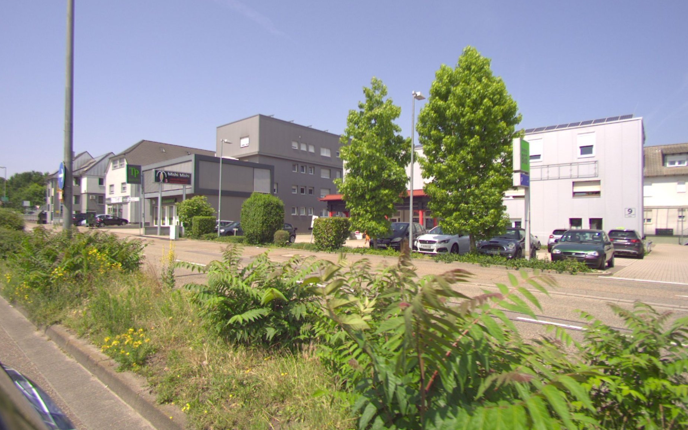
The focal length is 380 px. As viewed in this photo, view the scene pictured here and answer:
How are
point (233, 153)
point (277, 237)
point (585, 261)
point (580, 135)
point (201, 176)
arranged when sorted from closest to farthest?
point (585, 261) → point (277, 237) → point (580, 135) → point (201, 176) → point (233, 153)

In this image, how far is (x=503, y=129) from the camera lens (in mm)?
12760

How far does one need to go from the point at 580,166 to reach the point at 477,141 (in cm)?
2075

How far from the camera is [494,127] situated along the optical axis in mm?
12822

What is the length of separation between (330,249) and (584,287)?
1075 centimetres

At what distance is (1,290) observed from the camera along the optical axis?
6655 millimetres

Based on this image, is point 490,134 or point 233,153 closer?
point 490,134

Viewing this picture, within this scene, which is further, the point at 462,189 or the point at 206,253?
the point at 206,253

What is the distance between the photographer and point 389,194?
52.7ft

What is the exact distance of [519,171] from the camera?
1372cm

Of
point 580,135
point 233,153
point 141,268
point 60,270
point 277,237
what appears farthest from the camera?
point 233,153

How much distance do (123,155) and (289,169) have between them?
2390 cm

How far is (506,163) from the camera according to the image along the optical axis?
13.5m

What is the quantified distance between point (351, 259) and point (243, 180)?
1060 inches

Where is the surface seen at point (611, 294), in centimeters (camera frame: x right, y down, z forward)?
(627, 182, 894)

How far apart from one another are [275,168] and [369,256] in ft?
107

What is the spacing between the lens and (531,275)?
38.3 ft

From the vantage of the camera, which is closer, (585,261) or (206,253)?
(585,261)

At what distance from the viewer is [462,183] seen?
13457mm

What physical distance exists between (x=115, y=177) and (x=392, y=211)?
170ft

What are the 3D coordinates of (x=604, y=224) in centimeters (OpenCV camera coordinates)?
(1884, 68, 2753)

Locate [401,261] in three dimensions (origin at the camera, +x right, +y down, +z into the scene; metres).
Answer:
(2.32, 1.82, 15.25)

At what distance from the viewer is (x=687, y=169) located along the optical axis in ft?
136
